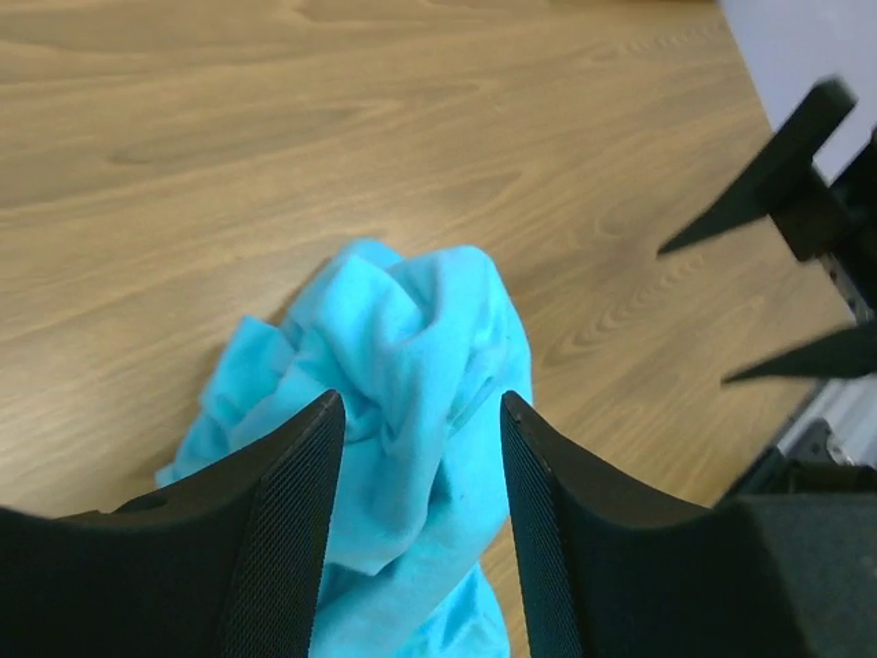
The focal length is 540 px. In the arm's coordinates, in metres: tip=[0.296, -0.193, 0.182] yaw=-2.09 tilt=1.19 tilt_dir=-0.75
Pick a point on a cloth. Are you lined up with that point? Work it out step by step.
Cloth: pixel (418, 339)
Where the gripper would land if it went straight down: (279, 438)
Gap right in the image ≈ 0.017 m
Gap up in the image ≈ 0.028 m
Image right, in the arm's axes = (cos(yaw), sin(yaw)) = (cos(-2.09), sin(-2.09)) = (-0.496, -0.868)
Image up, in the arm's axes = (-sin(yaw), cos(yaw)) = (0.868, -0.496)
Move = gap right × image right + gap up × image up = 0.017 × (-0.496, -0.868) + 0.028 × (0.868, -0.496) = (0.016, -0.029) m
Target = tip + move = (0.296, -0.193) + (0.016, -0.029) = (0.312, -0.222) m
Distance to move = √(0.016² + (-0.029)²) = 0.033 m
Lined up (within 0.02 m)? 0.033 ≥ 0.02, so no
